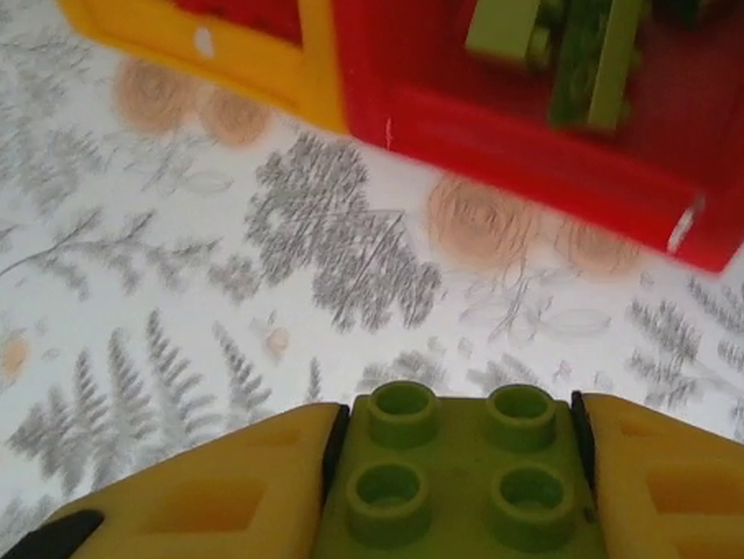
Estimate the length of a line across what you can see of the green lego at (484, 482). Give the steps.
Physical size: about 3.1 cm
Edges: (334, 482), (587, 482)
Size in pixels = 587 - 334 = 253 px
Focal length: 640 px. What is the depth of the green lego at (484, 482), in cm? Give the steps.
Distance = focal length * physical size / size in pixels = 640 * 3.1 / 253 = 7.8 cm
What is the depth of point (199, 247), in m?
0.253
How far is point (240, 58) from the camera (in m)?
0.208
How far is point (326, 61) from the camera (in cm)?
18.7
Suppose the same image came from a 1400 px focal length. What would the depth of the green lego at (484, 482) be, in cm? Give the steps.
Distance = focal length * physical size / size in pixels = 1400 * 3.1 / 253 = 17.2 cm
